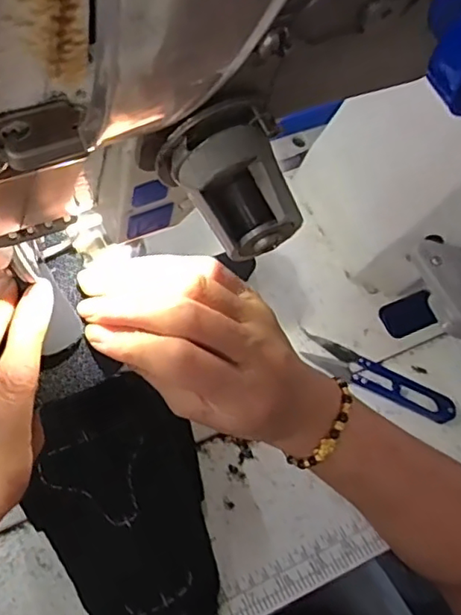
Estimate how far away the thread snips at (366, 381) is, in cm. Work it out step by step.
Endpoints: (305, 335), (456, 407)
Real size ≈ 12.6 cm
Apparent size = √((456 − 305)² + (407 − 335)²) = 167 px
Focal length ≈ 580 px
Distance from the camera = focal length × real size ÷ apparent size = 580 × 12.6 ÷ 167 = 43.8 cm
